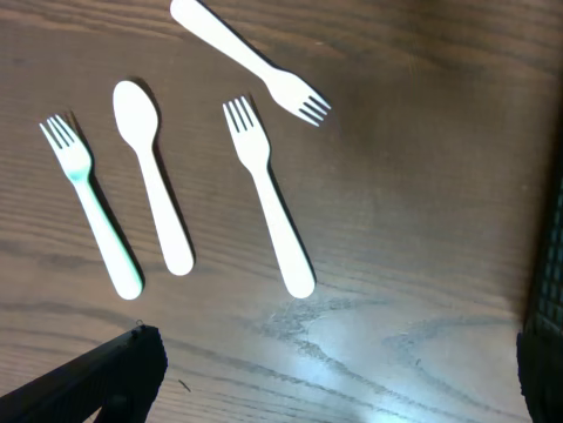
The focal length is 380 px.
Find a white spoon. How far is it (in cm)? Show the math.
Location: (136, 115)
Edges: (124, 81), (188, 272)
Apparent size = √((188 − 124)² + (272 − 81)²) = 201 px
True size ≈ 16.5 cm
Depth = focal length × true size / apparent size = 380 × 16.5 / 201 = 31.2 cm
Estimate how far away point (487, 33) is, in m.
0.290
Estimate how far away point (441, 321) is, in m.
0.293
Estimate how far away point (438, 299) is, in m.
0.293
